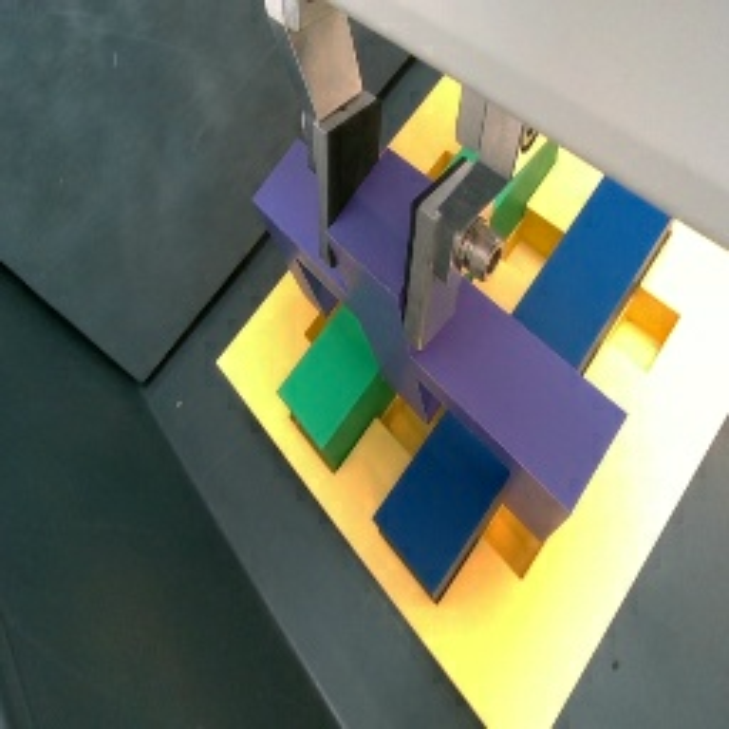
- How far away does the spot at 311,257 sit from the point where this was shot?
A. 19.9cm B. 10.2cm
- A.
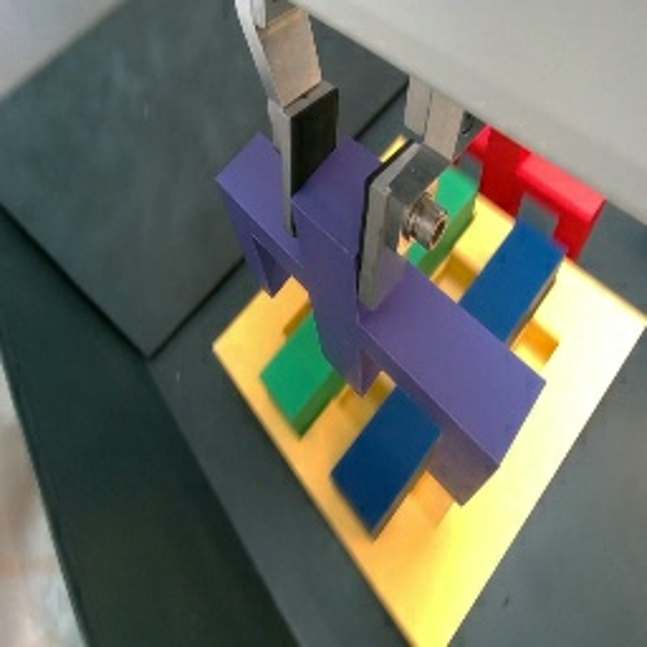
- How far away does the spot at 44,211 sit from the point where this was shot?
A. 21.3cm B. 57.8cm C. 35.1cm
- C.
